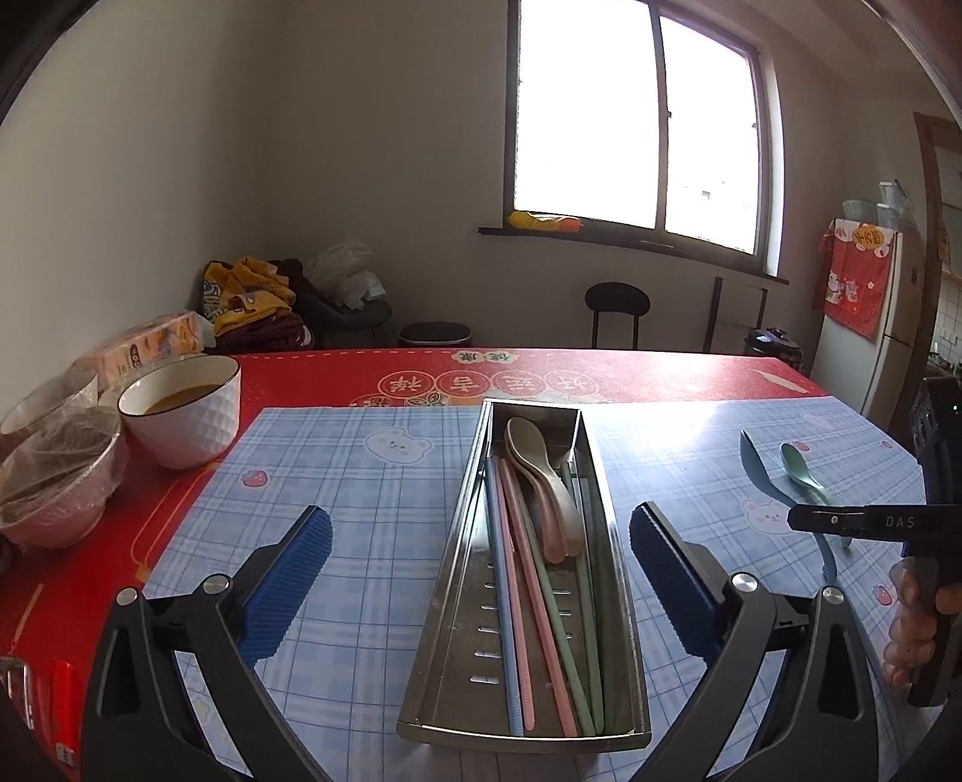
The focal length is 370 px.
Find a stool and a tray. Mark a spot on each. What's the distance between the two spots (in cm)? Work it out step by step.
Stool: at (436, 332), depth ≈ 117.7 cm
Tray: at (456, 701), depth ≈ 13.5 cm
Gap across the image ≈ 38.5 cm
Depth gap = 117.7 - 13.5 = 104.2 cm
Straight-line distance = √(gap across the image² + depth gap²) = √(38.5² + 104.2²) = 111.1 cm
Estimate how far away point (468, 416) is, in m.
0.398
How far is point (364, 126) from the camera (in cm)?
97.0
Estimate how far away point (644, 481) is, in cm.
29.9
